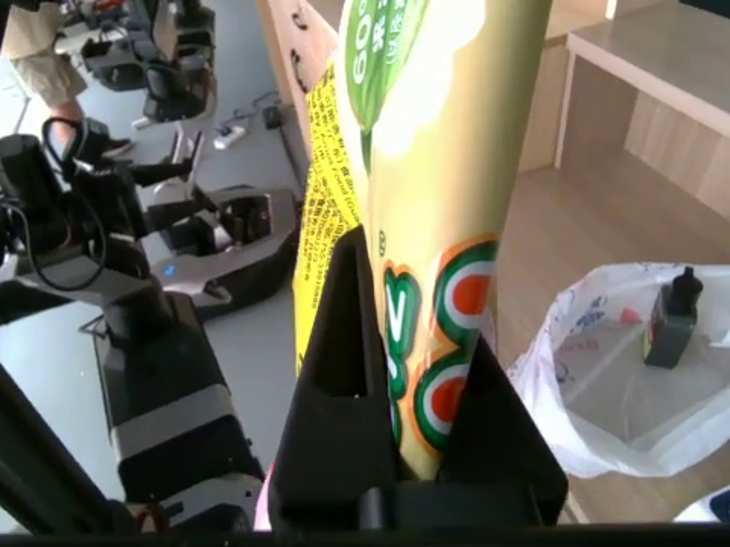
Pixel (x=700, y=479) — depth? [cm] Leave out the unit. 56.3
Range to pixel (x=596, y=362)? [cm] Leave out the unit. 66.3
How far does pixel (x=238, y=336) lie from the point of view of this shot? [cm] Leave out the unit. 165.1
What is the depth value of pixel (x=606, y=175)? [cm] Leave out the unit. 92.3
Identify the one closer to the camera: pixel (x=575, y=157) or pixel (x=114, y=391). pixel (x=114, y=391)
